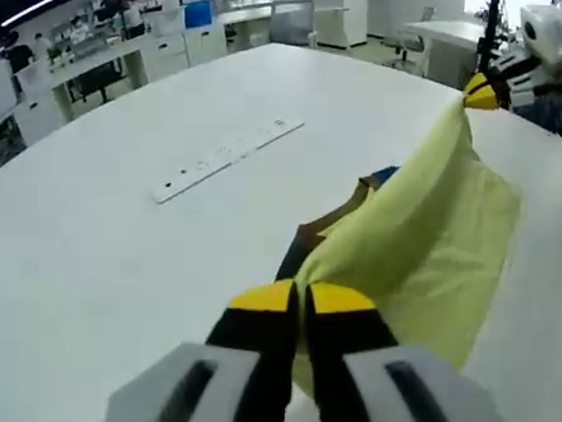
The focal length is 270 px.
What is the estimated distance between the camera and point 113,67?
2.263 metres

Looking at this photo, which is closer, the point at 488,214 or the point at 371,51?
the point at 488,214

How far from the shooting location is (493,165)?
0.351 m

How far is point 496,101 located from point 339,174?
0.240m

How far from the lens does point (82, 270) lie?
28.0cm

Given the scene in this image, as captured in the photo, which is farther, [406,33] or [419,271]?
[406,33]

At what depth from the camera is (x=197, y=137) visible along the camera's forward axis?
1.560 ft

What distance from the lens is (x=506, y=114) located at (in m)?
0.477

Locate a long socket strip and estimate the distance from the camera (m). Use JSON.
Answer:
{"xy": [224, 152], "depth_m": 0.433}

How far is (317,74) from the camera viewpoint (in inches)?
26.40

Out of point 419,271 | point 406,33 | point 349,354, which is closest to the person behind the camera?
point 349,354

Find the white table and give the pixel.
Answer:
(68, 253)

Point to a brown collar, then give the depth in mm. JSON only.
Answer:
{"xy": [314, 230], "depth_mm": 302}

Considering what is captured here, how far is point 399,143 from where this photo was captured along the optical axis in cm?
41.6

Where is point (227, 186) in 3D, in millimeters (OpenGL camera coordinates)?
(-75, 34, -376)

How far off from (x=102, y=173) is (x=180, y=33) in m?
1.987

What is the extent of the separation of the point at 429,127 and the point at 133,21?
18.911 ft

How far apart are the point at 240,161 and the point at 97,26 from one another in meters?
5.892

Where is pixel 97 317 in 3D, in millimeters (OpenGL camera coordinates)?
(-207, -129, -237)

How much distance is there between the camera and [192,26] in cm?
195.6
